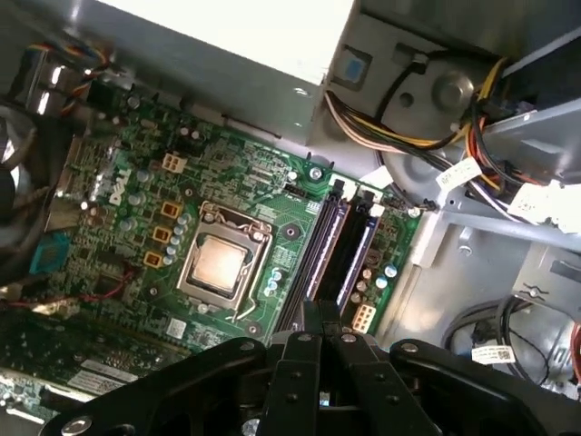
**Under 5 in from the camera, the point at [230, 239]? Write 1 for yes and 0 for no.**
0

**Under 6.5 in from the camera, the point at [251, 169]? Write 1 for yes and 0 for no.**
0

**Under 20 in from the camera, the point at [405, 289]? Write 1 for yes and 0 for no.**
1

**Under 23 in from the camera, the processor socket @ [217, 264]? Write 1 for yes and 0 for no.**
1

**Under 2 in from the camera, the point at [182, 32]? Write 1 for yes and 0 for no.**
0

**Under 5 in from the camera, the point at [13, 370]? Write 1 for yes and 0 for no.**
0

